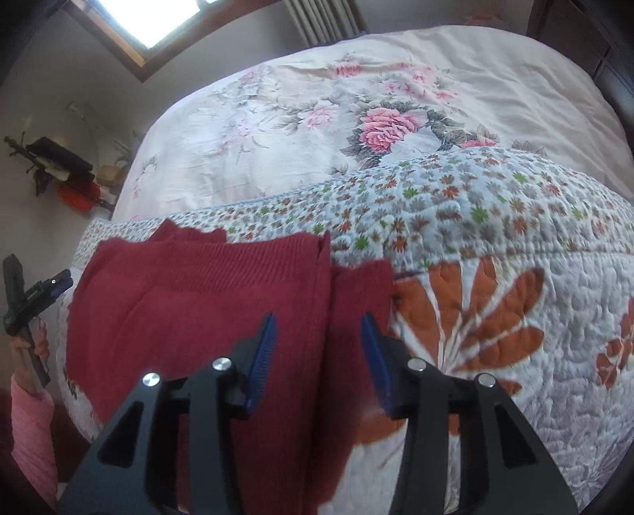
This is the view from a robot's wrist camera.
[request] Determine the distance from the red knit sweater @ (206,317) to the rose-print bedspread @ (396,98).
[reply] Approx. 21.6 inches.
[request] Give me the range from the camera to pixel (474,268).
[reply] Approx. 5.9 inches.
[request] For this image, determine the depth of pixel (177,103).
[reply] Approx. 37.8 inches.
